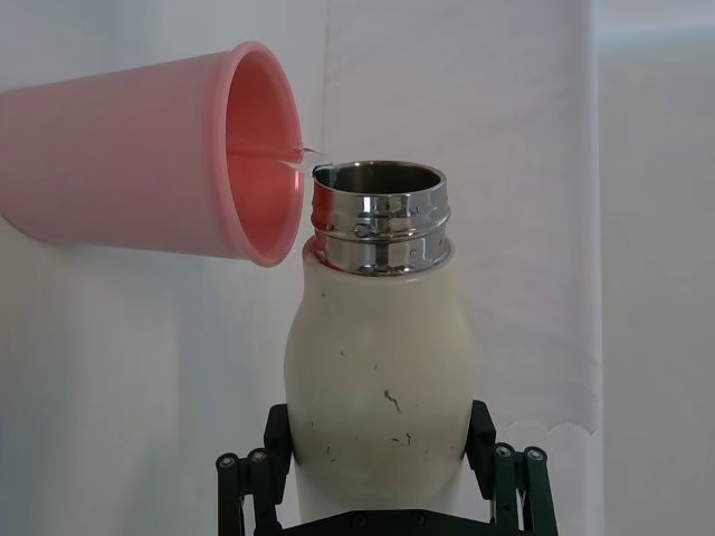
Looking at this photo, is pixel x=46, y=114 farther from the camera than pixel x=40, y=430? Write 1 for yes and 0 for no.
0
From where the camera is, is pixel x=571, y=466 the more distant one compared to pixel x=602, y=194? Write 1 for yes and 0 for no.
0
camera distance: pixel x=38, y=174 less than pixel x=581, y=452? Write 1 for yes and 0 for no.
1
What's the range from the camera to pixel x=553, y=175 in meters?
Around 0.445 metres.
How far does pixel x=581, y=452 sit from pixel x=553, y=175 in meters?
Around 0.275 metres.
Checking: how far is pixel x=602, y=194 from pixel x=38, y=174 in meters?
Around 0.565 metres.
